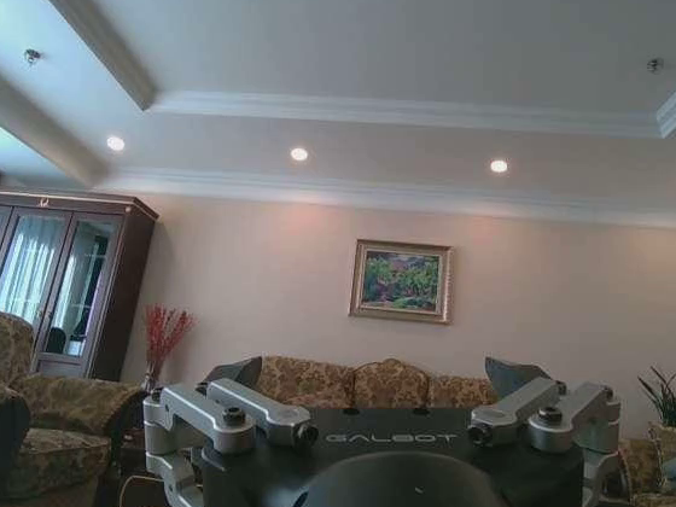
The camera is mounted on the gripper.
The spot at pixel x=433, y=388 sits 3359 millimeters from the camera.
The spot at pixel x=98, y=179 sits 4470 millimeters from the camera.
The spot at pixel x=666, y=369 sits 3489 millimeters from the camera.
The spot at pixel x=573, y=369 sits 3560 millimeters from the camera.
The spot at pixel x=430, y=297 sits 3836 millimeters from the camera.
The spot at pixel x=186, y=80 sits 3229 millimeters from the camera.
